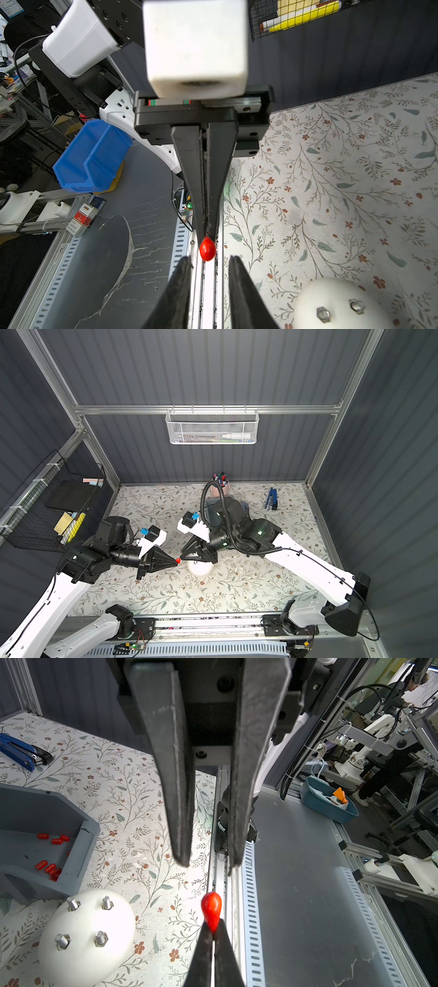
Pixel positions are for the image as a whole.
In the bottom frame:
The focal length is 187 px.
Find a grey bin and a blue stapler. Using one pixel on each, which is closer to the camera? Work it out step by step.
Grey bin: pixel (15, 808), depth ≈ 35.2 cm
Blue stapler: pixel (19, 751), depth ≈ 49.3 cm
Compare the depths: 35.2 < 49.3
Answer: grey bin
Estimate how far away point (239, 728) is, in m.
0.072
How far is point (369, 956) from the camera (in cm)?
46.1
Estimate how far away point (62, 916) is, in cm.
23.9
